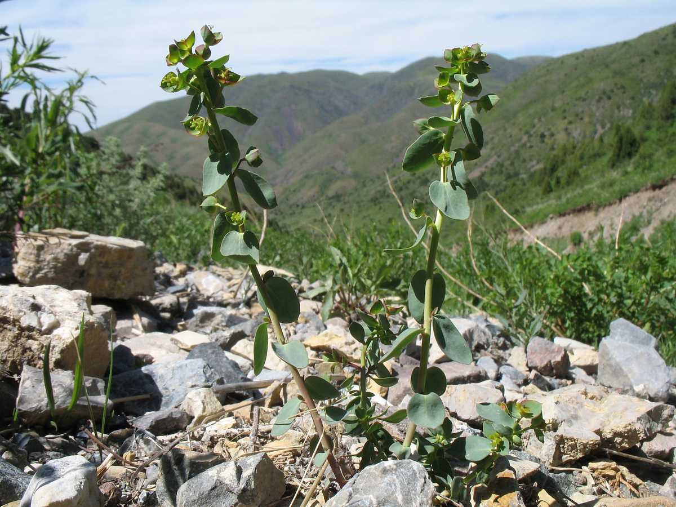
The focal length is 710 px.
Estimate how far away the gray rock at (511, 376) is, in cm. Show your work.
Edges: (500, 378), (527, 378)
True size ≈ 2.8 cm
Apparent size = 527 − 500 = 27 px
Distance from the camera = focal length × true size ÷ apparent size = 710 × 2.8 ÷ 27 = 73.6 cm
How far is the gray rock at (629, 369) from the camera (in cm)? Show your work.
Edges: (598, 362), (670, 379)
True size ≈ 7.5 cm
Apparent size = √((670 − 598)² + (379 − 362)²) = 74 px
Distance from the camera = focal length × true size ÷ apparent size = 710 × 7.5 ÷ 74 = 72.0 cm
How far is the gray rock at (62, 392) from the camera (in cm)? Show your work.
Edges: (17, 395), (105, 395)
True size ≈ 7.1 cm
Apparent size = 105 − 17 = 88 px
Distance from the camera = focal length × true size ÷ apparent size = 710 × 7.1 ÷ 88 = 57.3 cm
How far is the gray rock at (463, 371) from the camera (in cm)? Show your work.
Edges: (433, 365), (487, 379)
True size ≈ 5.6 cm
Apparent size = √((487 − 433)² + (379 − 365)²) = 56 px
Distance from the camera = focal length × true size ÷ apparent size = 710 × 5.6 ÷ 56 = 71.0 cm
